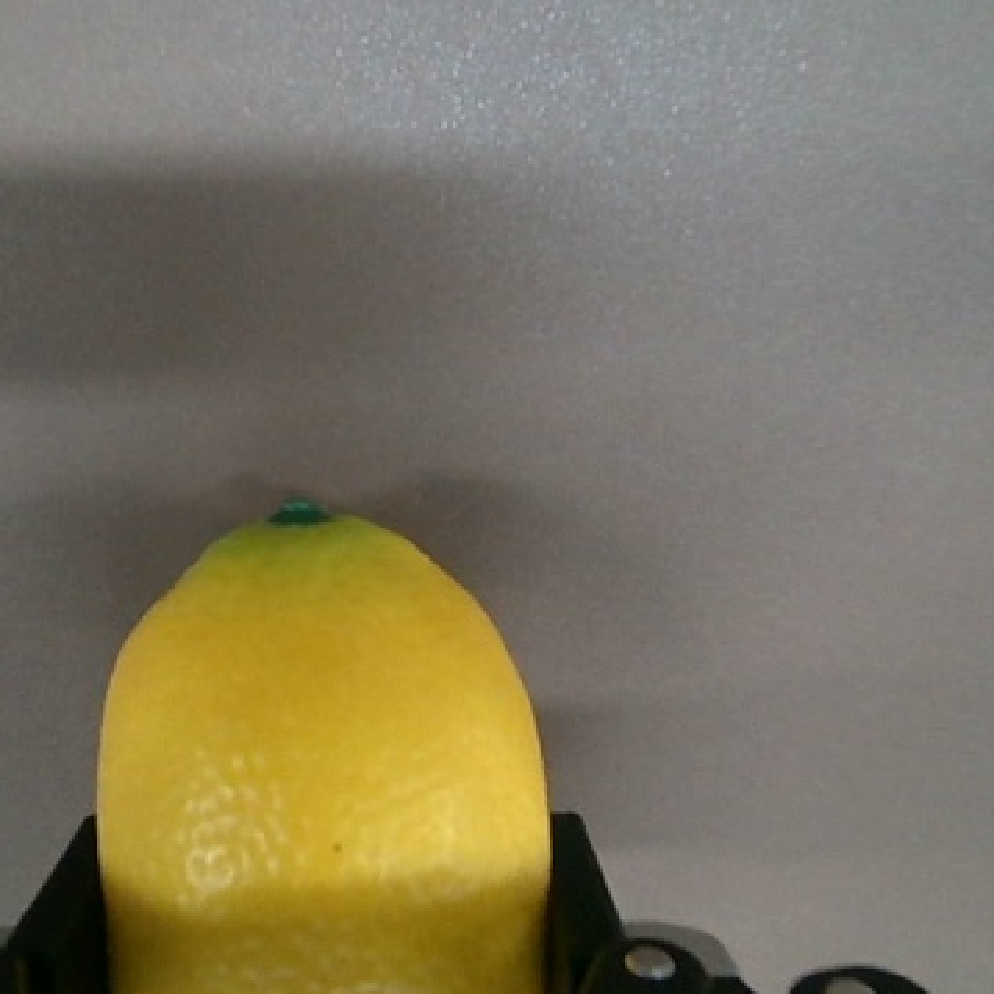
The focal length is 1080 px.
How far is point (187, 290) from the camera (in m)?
0.153
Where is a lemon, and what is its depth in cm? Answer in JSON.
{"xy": [326, 820], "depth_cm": 12.0}
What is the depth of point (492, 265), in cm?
15.4
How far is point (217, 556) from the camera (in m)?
0.144
